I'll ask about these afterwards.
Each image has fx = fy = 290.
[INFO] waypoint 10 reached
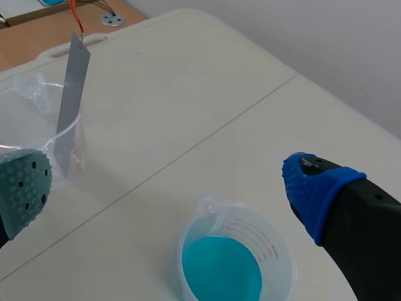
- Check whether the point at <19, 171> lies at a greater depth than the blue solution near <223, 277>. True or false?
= False.
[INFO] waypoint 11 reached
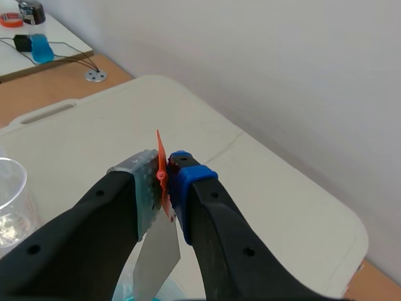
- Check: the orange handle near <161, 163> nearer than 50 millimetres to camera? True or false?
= False.
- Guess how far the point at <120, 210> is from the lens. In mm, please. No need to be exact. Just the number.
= 92
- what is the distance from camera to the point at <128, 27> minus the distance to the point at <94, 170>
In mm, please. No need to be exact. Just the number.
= 444
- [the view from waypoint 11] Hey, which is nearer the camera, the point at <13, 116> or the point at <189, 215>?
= point at <189, 215>
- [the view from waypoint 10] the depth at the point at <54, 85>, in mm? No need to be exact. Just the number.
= 286
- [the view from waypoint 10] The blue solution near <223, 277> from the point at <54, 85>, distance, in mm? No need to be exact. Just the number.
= 256
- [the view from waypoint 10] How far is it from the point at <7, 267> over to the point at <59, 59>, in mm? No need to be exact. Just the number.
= 304
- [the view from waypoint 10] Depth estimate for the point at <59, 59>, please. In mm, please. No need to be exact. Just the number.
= 429
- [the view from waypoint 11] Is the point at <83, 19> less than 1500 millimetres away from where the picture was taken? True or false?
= True.
